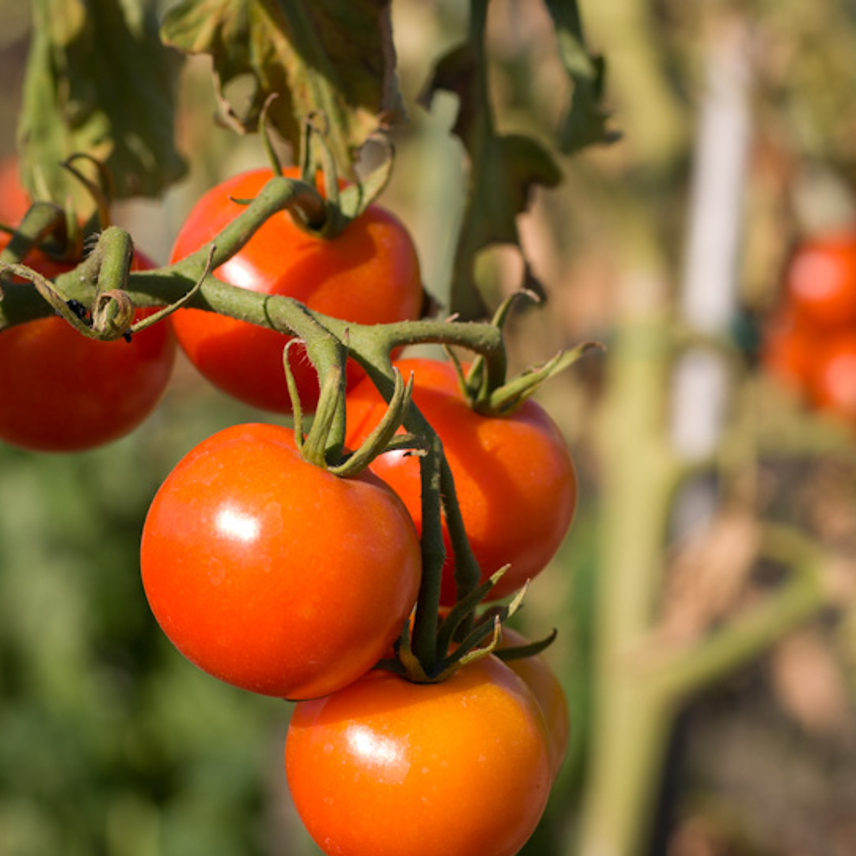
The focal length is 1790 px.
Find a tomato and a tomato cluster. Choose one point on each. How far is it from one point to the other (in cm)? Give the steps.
Tomato: pixel (277, 566), depth ≈ 29.9 cm
Tomato cluster: pixel (326, 542), depth ≈ 29.7 cm
Offset in the image plane ≈ 0.9 cm
Depth offset = 29.9 - 29.7 = 0.2 cm
Total distance = √(offset in the image plane² + depth offset²) = √(0.9² + 0.2²) = 0.9 cm
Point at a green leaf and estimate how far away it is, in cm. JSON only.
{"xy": [487, 177], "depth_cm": 39.7}
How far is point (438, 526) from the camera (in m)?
0.307
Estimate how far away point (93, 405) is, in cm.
35.9
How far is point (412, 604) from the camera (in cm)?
31.2
